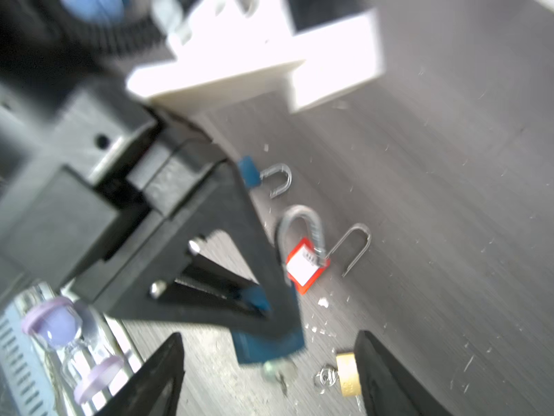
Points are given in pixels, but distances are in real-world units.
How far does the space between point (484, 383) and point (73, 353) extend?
438 mm

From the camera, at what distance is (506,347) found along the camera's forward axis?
24.3 cm

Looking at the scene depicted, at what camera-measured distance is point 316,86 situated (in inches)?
3.40

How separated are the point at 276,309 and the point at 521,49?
0.48m

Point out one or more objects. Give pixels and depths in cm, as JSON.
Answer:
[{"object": "blue padlock", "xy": [267, 347], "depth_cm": 11.9}, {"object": "blurry key", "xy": [273, 369], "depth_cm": 24.7}]

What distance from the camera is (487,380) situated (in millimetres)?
236

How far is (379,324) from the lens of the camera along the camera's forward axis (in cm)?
25.4

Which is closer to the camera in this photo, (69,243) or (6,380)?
(69,243)

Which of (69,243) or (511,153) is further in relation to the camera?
(511,153)

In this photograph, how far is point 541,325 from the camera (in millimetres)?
247

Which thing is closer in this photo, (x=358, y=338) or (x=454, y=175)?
(x=358, y=338)

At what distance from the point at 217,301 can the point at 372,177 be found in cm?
25.4

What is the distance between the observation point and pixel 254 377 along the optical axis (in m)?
0.25

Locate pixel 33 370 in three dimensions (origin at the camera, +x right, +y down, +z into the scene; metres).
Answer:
(-0.276, 0.172, 0.255)

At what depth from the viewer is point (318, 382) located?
0.795 ft

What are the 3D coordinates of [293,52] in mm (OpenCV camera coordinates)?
(5, -50, 80)

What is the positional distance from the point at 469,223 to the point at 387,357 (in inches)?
10.97

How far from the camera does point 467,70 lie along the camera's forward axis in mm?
332
